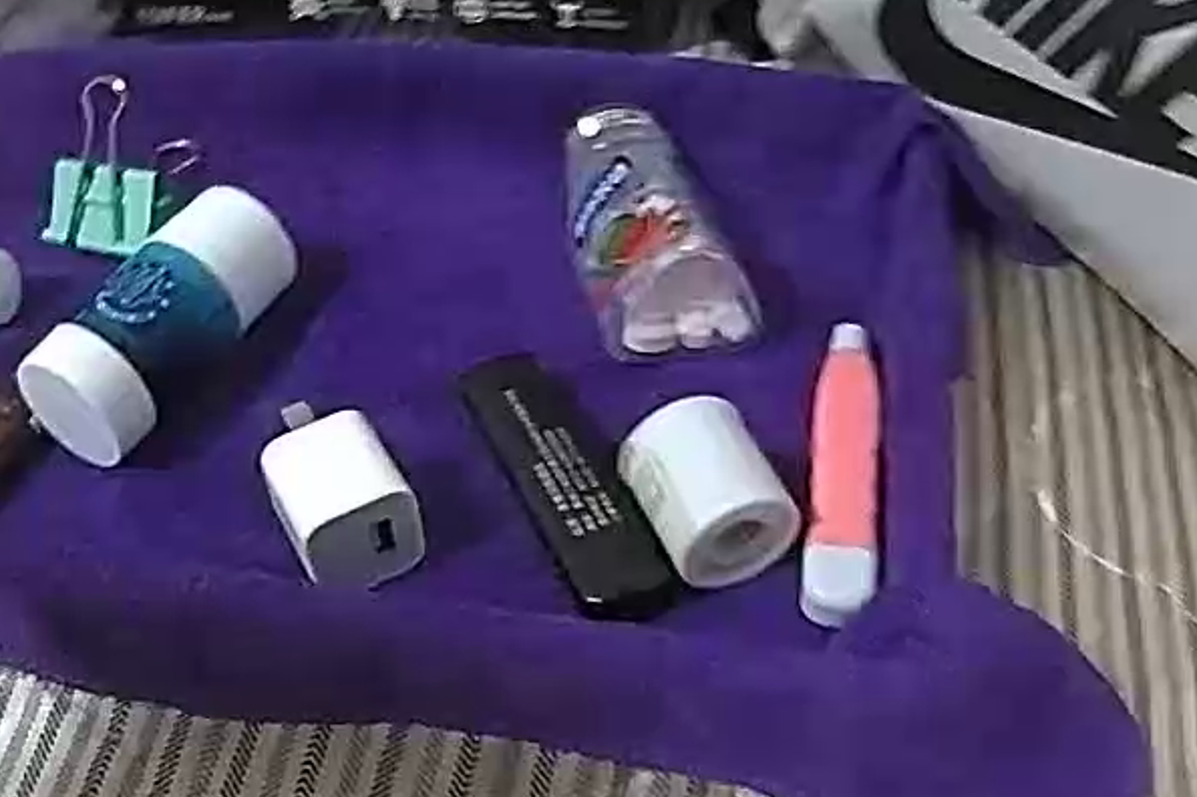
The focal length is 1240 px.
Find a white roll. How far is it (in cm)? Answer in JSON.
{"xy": [691, 459], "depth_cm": 25.2}
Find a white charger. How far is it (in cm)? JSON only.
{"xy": [345, 504], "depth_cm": 25.0}
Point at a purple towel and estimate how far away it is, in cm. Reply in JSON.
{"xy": [411, 168], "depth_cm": 35.9}
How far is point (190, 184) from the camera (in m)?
0.36
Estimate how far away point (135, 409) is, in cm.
28.2
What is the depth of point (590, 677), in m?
0.22
